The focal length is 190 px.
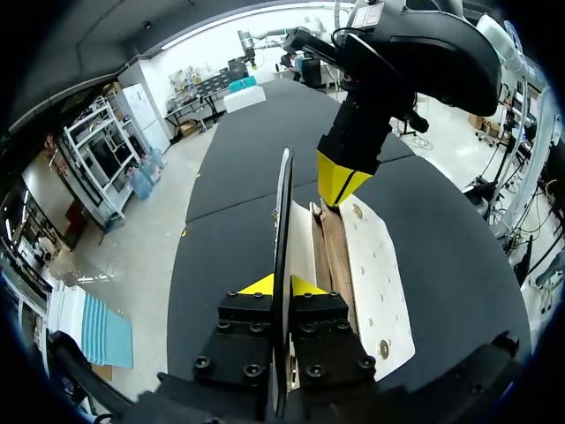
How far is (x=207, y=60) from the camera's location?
343.0 cm

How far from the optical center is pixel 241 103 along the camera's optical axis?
126.0 cm

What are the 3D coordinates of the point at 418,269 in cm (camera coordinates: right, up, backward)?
(22.6, -9.9, -24.0)

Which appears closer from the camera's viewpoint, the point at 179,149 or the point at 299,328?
the point at 299,328

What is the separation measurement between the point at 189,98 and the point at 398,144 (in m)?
5.274

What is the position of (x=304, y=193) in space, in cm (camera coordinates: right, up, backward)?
(5.0, 3.8, -42.9)

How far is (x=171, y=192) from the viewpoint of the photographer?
2.337m

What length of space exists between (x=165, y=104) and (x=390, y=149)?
219.33 inches

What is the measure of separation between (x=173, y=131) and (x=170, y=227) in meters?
3.858

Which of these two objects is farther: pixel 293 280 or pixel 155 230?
pixel 155 230

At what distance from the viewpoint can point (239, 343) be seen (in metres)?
0.062

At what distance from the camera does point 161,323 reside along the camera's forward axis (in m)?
0.988

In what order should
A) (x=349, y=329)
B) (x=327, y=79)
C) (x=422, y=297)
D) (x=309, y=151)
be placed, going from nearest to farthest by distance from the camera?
(x=349, y=329) → (x=422, y=297) → (x=309, y=151) → (x=327, y=79)

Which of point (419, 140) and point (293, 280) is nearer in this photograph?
point (293, 280)

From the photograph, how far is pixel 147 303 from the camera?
1.144 metres

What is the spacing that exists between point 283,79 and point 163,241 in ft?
8.238

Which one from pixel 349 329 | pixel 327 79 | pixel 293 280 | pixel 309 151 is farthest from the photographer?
pixel 327 79

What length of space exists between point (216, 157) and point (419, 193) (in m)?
0.705

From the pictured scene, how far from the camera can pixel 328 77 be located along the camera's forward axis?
159.44 inches

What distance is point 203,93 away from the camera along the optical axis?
3.863 metres

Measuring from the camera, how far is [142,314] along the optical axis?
1.059 m

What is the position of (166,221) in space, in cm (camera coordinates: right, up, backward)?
(-135.4, -12.7, -188.4)

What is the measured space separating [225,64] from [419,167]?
5246mm
